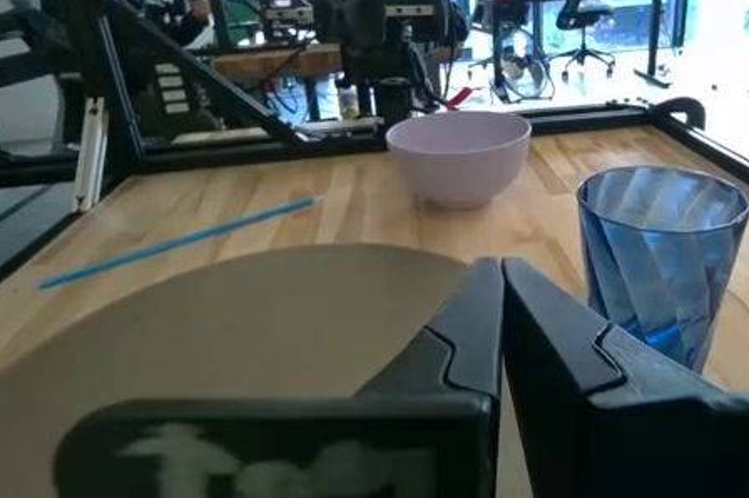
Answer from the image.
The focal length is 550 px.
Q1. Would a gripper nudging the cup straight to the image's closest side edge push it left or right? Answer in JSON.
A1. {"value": "right"}

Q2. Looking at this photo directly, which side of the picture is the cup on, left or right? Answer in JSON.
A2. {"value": "right"}

